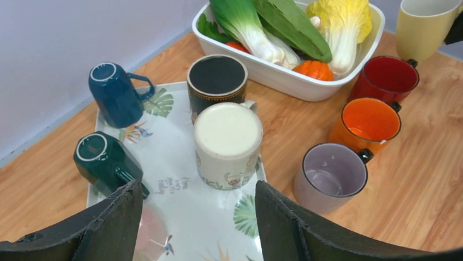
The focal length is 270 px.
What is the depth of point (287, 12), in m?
0.547
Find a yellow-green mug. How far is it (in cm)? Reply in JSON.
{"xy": [430, 23], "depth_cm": 44.3}
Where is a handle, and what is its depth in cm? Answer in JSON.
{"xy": [144, 96], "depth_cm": 57.8}
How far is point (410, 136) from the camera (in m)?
0.500
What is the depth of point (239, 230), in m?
0.435
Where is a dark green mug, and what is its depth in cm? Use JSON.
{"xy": [109, 167], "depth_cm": 40.1}
